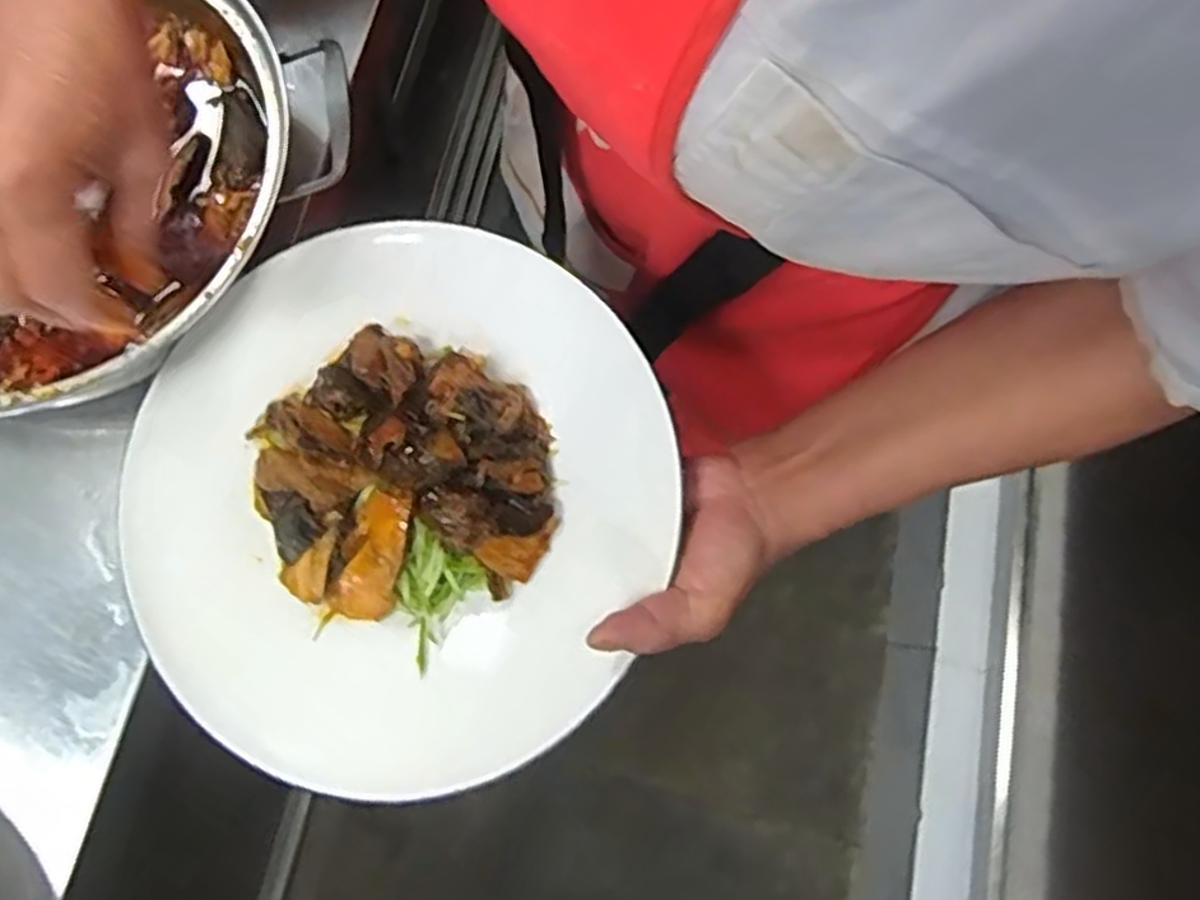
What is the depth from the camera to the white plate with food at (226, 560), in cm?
40.6
